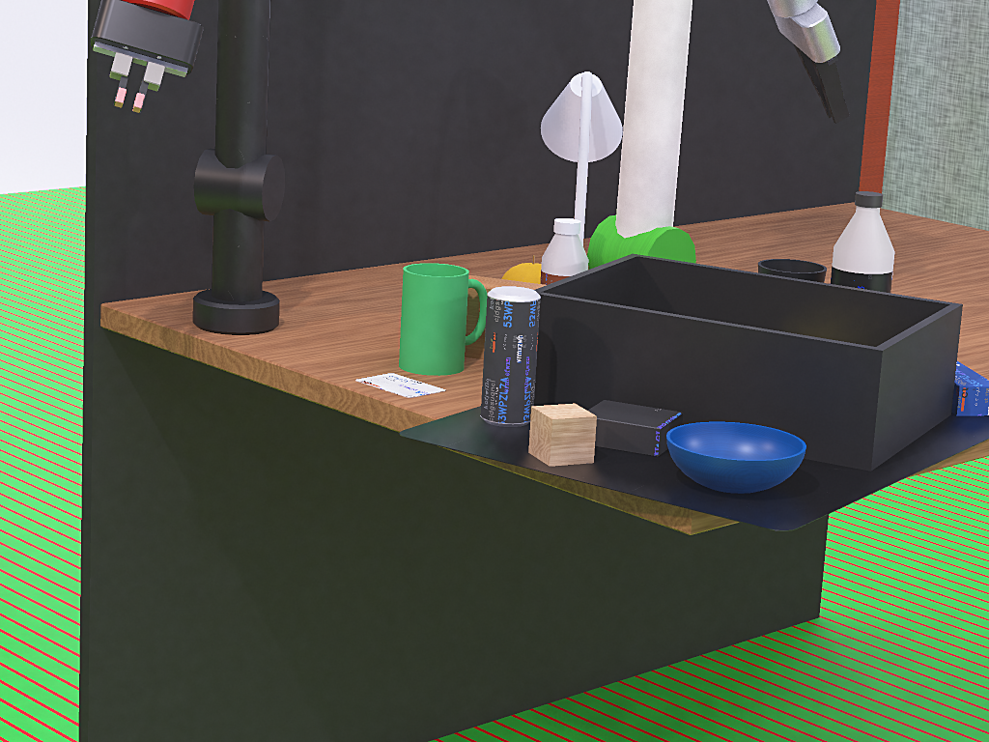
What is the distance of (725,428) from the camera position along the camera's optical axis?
90.59 inches

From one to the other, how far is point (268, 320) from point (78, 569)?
140.4 centimetres

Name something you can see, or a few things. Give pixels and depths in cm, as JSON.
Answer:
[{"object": "card", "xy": [400, 385], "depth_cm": 253.5}, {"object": "cube", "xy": [562, 435], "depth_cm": 227.2}]

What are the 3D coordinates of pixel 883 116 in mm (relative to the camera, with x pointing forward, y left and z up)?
(5756, -931, 610)

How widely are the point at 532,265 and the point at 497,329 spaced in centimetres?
44.9

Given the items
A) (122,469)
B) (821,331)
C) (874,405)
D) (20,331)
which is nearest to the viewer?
(874,405)

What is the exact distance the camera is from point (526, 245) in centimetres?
330.7

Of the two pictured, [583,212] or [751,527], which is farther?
[751,527]

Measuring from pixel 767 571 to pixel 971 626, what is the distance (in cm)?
38.6

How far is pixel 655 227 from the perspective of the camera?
8.912 feet

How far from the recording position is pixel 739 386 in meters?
2.366

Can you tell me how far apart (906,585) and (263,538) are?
1.481 meters

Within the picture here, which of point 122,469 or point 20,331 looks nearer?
point 122,469

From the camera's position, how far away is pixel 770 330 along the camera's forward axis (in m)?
2.345

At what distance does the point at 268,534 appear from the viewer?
121.83 inches

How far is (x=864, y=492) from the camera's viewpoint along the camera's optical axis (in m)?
2.250

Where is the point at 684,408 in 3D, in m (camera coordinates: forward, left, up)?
(2.399, -0.189, -0.037)

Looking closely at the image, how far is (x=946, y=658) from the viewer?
382.1 centimetres
